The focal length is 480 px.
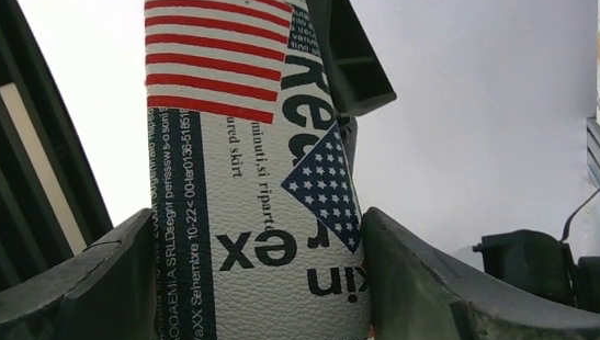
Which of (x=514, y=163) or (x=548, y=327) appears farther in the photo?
(x=514, y=163)

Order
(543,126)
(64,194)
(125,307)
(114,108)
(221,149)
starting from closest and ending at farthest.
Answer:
(125,307), (221,149), (543,126), (114,108), (64,194)

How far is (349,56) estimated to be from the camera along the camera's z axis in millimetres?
237

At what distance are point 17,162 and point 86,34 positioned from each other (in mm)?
1529

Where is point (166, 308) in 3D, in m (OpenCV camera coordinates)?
(-0.035, 0.036, 0.122)

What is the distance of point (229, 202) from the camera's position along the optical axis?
131 mm

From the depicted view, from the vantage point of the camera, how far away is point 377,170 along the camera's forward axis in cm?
79.6

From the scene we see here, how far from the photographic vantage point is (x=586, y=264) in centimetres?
45.7

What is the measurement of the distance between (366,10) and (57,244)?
82.15 inches

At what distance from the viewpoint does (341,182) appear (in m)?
0.142

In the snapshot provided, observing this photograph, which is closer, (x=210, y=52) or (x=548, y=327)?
(x=548, y=327)

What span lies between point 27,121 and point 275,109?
2331 mm

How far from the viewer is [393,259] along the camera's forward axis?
0.114 meters

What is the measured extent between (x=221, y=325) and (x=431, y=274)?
5.9 centimetres

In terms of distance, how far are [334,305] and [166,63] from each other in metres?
0.087

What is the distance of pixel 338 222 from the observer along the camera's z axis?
0.449 ft

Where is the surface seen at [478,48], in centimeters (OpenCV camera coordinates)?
(24.7, -16.9, 67.0)

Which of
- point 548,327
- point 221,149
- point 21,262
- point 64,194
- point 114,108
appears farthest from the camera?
point 64,194

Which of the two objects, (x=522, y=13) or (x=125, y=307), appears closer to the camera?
(x=125, y=307)

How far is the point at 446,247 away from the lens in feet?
2.733

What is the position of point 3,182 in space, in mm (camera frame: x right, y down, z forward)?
(-1292, 56, 1973)

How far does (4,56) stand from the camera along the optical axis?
1.994 m

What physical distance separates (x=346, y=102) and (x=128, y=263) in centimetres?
11.4
